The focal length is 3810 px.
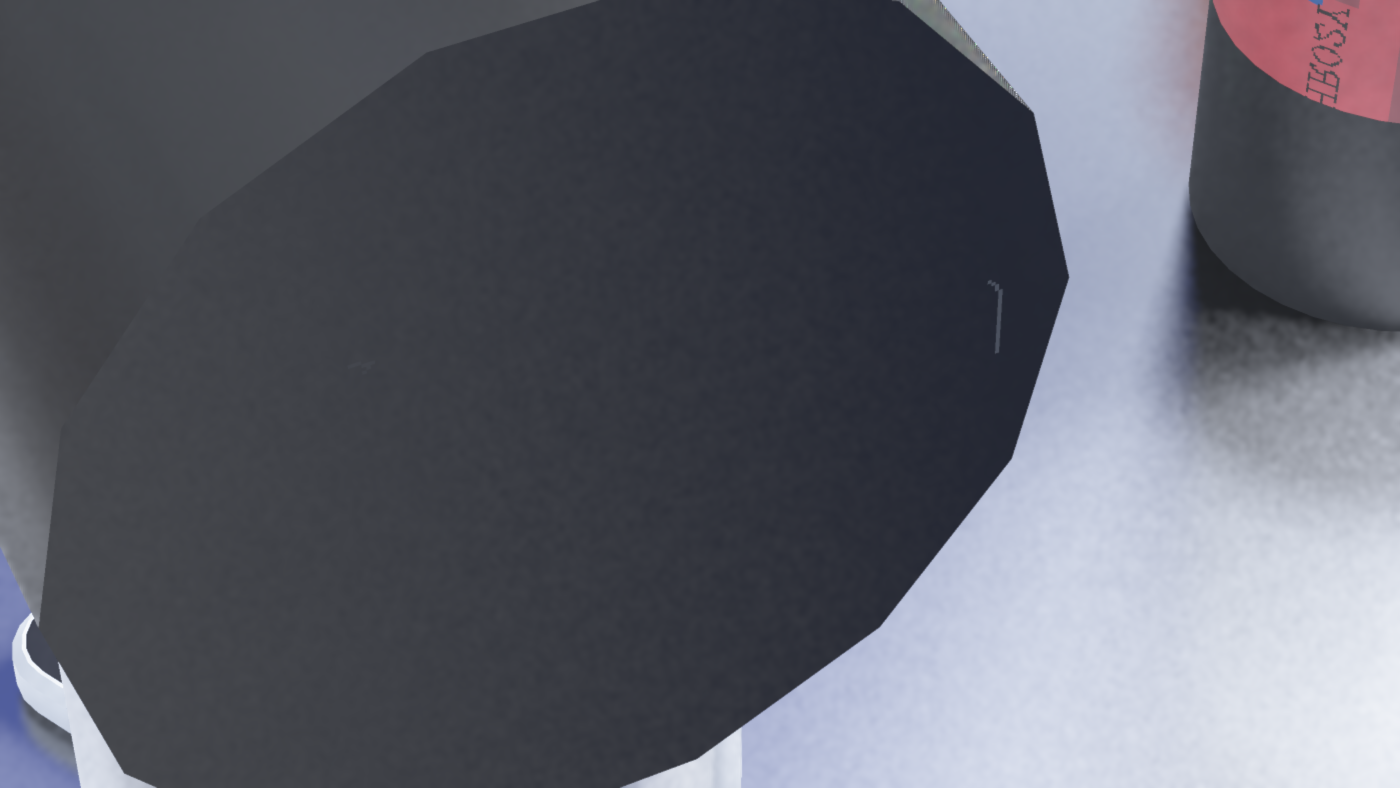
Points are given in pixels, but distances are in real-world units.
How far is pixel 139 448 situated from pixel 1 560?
0.919ft

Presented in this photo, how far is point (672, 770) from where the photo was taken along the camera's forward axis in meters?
0.34

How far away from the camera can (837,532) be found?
0.991ft

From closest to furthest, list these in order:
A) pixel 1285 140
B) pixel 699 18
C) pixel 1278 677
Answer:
1. pixel 699 18
2. pixel 1278 677
3. pixel 1285 140

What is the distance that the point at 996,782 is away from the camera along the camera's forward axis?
1.659 feet

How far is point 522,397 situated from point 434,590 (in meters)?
0.02

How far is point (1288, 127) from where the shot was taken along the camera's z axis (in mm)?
551

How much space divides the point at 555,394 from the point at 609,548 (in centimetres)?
1.8

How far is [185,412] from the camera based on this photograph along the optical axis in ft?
0.86

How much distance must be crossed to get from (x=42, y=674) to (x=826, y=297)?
0.820 ft

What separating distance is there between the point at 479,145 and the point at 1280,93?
30.8 centimetres

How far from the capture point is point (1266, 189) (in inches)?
22.11

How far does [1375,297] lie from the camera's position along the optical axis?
564 millimetres

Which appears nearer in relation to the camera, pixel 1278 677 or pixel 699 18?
pixel 699 18

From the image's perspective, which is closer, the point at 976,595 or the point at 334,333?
the point at 334,333

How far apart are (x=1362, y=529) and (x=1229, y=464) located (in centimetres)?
2.2

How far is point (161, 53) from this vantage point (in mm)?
261

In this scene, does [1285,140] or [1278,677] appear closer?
[1278,677]

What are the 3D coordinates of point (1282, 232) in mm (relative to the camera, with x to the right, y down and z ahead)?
(86, -24, 564)

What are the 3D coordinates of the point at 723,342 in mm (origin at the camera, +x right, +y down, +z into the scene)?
(2, -4, 282)

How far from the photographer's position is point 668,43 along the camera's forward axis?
260 millimetres

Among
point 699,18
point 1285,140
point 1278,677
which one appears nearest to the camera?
point 699,18

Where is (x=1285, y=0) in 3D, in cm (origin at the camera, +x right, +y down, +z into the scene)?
(8.3, -5.6, 53.8)
